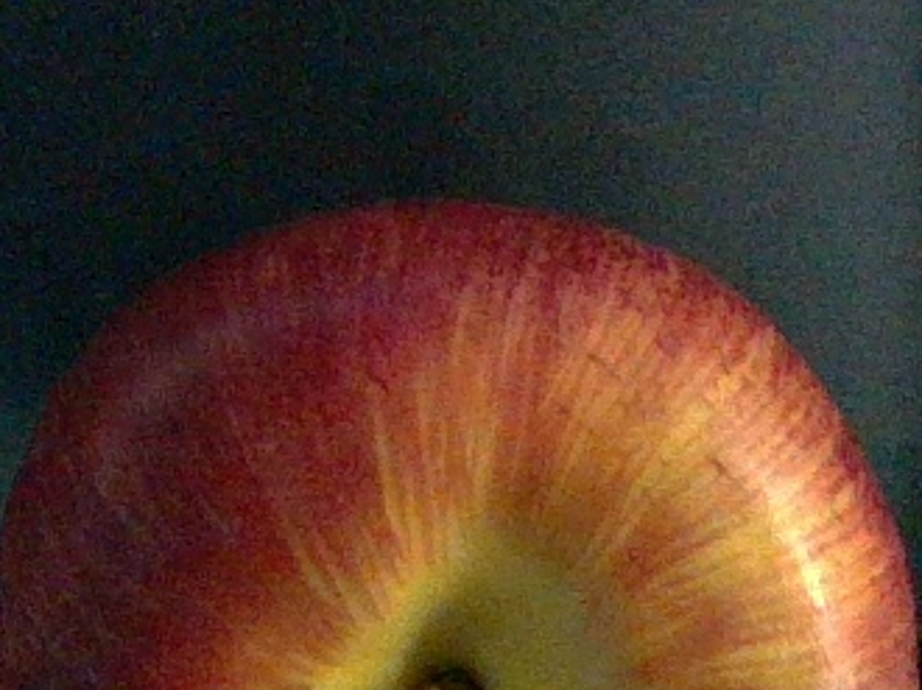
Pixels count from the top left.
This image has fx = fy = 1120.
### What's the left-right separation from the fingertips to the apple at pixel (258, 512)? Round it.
Left by 1cm.

